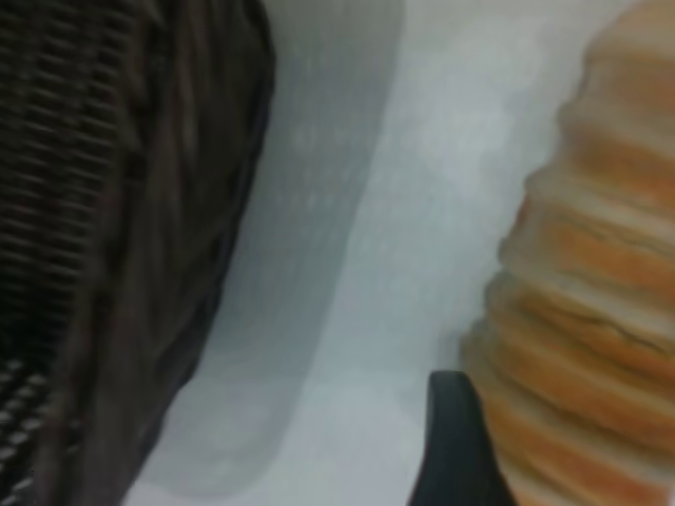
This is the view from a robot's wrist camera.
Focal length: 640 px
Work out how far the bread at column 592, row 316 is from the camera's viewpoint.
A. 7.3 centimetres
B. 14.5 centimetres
B. 14.5 centimetres
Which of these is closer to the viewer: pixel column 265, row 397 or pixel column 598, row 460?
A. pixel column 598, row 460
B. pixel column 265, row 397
A. pixel column 598, row 460
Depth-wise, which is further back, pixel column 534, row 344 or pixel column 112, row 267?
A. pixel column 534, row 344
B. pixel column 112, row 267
A. pixel column 534, row 344
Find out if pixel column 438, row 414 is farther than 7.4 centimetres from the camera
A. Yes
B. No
A. Yes
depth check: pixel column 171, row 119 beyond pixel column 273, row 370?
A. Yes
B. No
B. No
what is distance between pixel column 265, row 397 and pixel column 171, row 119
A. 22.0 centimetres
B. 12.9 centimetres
B. 12.9 centimetres
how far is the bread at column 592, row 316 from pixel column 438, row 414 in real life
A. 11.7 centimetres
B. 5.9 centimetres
B. 5.9 centimetres
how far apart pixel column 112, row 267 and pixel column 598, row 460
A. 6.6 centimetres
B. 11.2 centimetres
B. 11.2 centimetres
